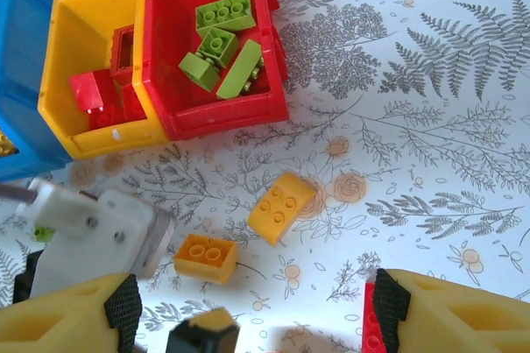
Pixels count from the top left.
**Question:** How far to go forward till I'm level with the green brick at (229,14)? I need it in cm.
**Answer:** 32.6

**Question:** distance gripper fingertips→the yellow bin at (87,14)? I need it in cm.
**Answer:** 40.9

**Question:** How far should you strafe to line up with the green brick at (229,14)? I need it in cm.
**Answer:** left 2.3

**Question:** Which way should you move, and how far in each direction, so you point directly at the blue bin at (10,3)? I need it in cm.
**Answer:** left 24.7, up 6.8

